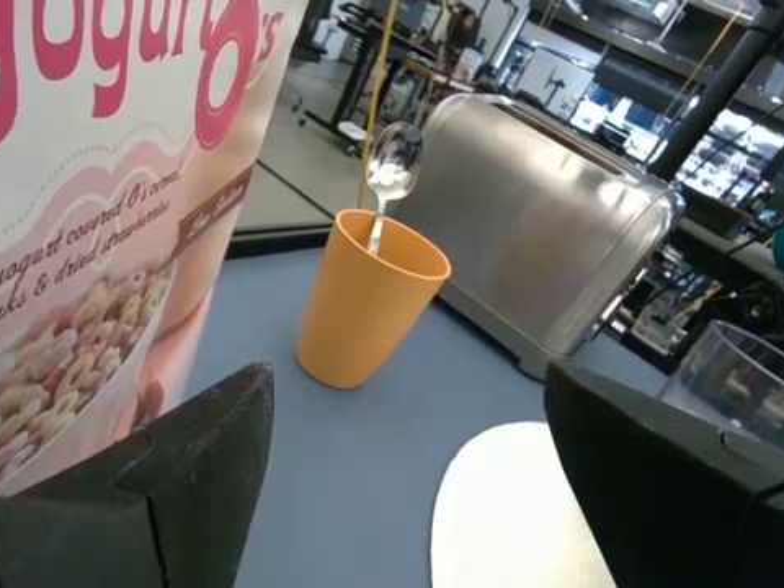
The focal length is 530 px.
the metal spoon at (389, 164) forward offset from the jaw tips along the gripper's pointing direction: 27.1 cm
gripper-frame vertical shift to the metal spoon at (389, 164): Up by 1.9 cm
